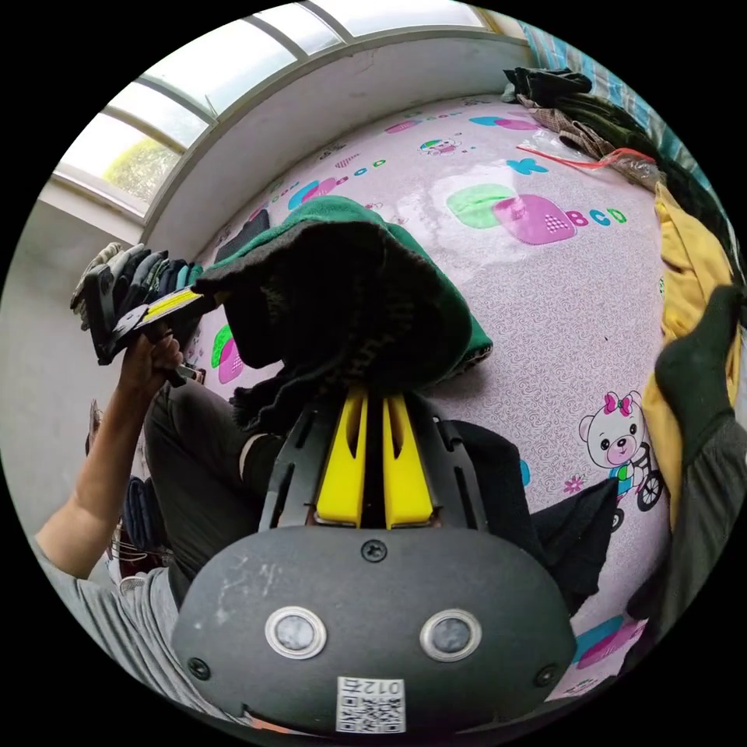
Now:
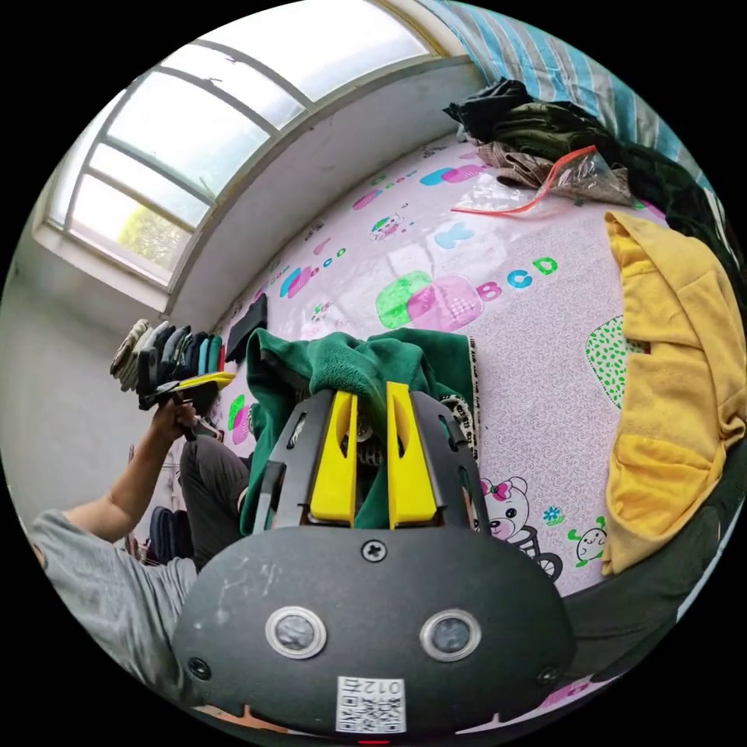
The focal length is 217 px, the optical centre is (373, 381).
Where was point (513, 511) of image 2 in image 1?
[634, 427]
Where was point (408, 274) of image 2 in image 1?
[482, 185]
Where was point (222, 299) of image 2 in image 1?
[205, 228]
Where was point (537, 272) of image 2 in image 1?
[612, 218]
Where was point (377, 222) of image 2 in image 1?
[425, 142]
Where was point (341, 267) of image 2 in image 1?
[383, 174]
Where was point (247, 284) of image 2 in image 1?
[238, 209]
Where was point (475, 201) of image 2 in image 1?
[539, 147]
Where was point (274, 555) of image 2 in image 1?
on the gripper
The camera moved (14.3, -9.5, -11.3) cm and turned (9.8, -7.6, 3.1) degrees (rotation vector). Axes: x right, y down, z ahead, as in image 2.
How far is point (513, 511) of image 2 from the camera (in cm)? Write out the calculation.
In image 1: (634, 427)
Lens distortion: too large to triangulate
Depth ~ 19.0 cm
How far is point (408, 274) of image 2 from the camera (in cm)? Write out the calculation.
In image 1: (482, 185)
Lens distortion: too large to triangulate
Depth ~ 40.0 cm
